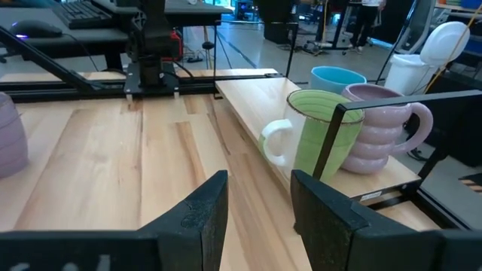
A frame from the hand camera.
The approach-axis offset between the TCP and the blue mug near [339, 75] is 33.0 centimetres.
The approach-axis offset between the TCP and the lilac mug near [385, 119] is 18.2 centimetres.
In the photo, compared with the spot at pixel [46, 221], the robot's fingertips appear higher.
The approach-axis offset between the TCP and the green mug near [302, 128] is 14.8 centimetres.
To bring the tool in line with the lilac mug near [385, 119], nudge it right.
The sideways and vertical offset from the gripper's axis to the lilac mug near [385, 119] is 16.4 centimetres to the right and 2.6 centimetres down.
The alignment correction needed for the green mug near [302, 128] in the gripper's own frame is 5.6 centimetres to the right and 2.6 centimetres down.
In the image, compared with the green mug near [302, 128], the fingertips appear lower.
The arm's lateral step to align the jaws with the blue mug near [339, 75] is 16.0 centimetres to the right.
